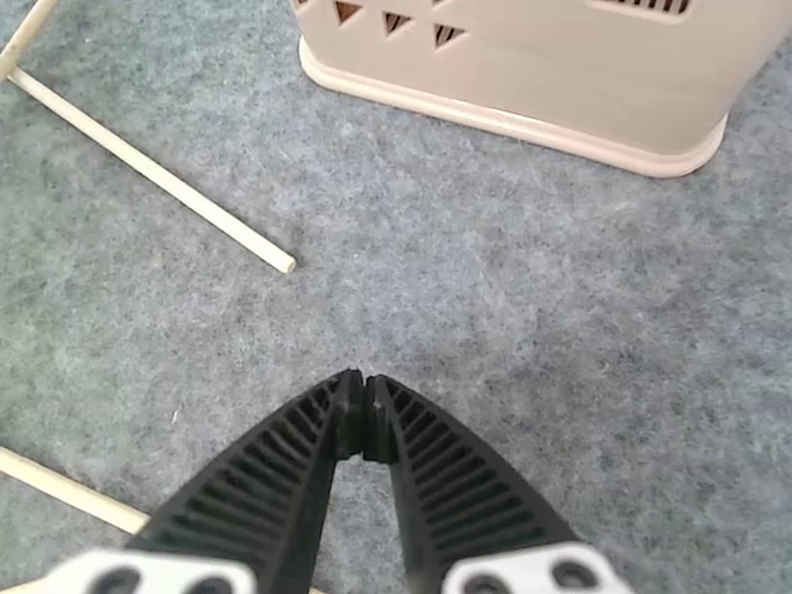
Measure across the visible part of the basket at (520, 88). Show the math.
True size ≈ 12.6 cm
Edges: (331, 89), (741, 89)
Apparent size = 741 - 331 = 410 px
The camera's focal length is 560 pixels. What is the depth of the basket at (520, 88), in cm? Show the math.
Distance from the camera = focal length × true size / apparent size = 560 × 12.6 / 410 = 17.2 cm
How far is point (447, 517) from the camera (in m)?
0.083
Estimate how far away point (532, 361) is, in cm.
16.0
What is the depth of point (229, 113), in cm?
20.0
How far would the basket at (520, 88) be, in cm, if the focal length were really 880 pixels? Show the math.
Distance from the camera = focal length × true size / apparent size = 880 × 12.6 / 410 = 27.0 cm
